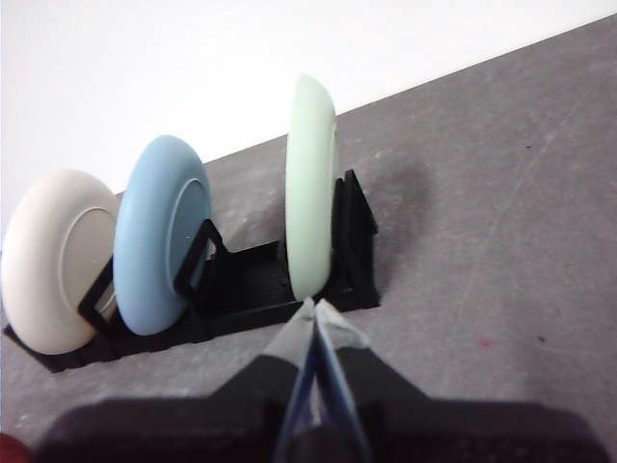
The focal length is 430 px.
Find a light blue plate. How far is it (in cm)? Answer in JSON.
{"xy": [166, 198], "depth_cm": 37.1}
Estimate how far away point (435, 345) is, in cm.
33.5
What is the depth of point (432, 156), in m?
0.541
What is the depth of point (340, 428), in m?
0.088
